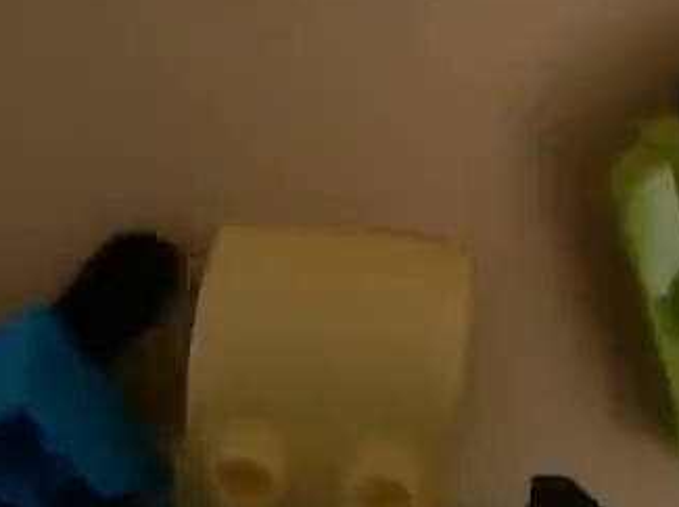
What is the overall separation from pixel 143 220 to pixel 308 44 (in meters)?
0.03

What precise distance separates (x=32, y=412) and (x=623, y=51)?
79mm

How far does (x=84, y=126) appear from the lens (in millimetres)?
108

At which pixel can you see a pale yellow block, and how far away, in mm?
(324, 351), 93 mm

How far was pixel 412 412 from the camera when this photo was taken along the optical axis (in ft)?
0.30

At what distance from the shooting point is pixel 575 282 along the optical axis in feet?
0.36

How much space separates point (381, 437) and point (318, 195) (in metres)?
0.03

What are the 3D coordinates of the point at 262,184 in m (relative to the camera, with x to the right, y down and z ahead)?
(-0.010, -0.009, 0.109)

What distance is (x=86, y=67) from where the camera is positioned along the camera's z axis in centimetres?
10.5

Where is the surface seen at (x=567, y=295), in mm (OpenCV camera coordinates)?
(31, 6, 111)

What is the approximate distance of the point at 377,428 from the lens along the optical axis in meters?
0.09

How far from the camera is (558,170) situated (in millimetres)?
104

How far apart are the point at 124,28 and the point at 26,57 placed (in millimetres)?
14

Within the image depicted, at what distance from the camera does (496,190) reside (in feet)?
0.35

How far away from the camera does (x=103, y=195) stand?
112mm

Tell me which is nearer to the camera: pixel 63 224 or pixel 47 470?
pixel 47 470
